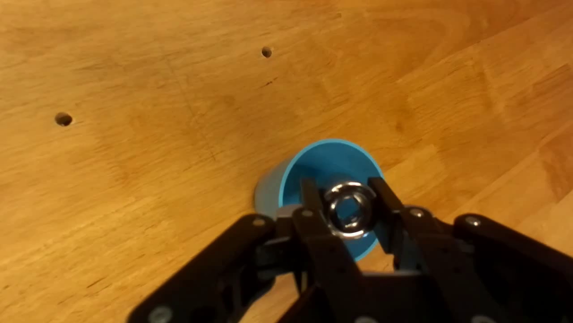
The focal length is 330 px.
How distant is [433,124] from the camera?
34.6 cm

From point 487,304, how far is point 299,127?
0.735 ft

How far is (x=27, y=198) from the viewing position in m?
0.209

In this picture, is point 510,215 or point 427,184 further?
point 510,215

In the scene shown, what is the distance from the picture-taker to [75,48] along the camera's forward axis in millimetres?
225

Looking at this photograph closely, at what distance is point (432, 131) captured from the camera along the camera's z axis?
34.5 centimetres

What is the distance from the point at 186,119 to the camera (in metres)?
0.250

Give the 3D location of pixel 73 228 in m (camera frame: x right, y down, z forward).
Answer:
(-0.142, 0.043, 0.217)

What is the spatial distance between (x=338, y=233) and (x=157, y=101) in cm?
16.8

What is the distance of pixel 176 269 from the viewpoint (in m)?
0.239

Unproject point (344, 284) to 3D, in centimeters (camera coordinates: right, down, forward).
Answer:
(1.4, 3.0, 8.1)

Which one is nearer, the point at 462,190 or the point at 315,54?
the point at 315,54

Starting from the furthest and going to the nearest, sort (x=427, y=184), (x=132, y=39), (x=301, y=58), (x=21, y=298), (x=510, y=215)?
(x=510, y=215), (x=427, y=184), (x=301, y=58), (x=132, y=39), (x=21, y=298)

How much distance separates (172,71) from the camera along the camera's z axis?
24.9cm

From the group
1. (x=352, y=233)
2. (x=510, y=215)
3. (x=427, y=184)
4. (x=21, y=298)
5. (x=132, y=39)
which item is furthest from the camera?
(x=510, y=215)

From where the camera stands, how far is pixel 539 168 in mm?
410

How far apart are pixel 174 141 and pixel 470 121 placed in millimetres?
315

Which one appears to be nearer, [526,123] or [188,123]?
[188,123]

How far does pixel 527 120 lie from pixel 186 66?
0.406 meters

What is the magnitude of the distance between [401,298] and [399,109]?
10.74 inches

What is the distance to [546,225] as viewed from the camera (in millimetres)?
408

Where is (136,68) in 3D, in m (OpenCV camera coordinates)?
(-0.110, -0.069, 0.239)

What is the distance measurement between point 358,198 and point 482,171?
0.281 m
